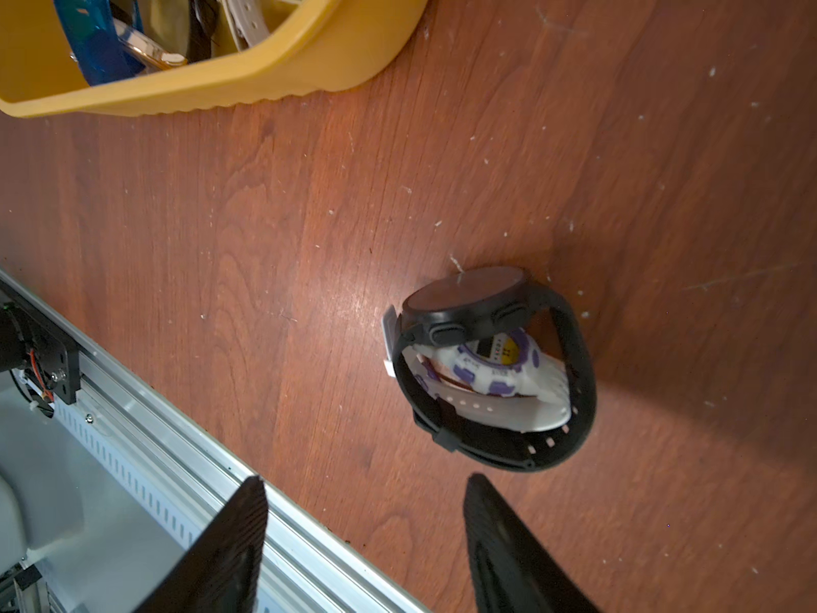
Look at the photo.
Input: remaining gripper advance to the yellow storage box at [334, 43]?
Output: 5.7 centimetres
Input: Should the hand be moved left or right to match up with the black watch?
Output: right
Input: Determine the axial distance between the fingertips and the black watch.
Output: 3.0 centimetres
Input: My fingers vs the yellow storage box: how far apart, left to right?
Output: 1.1 centimetres left
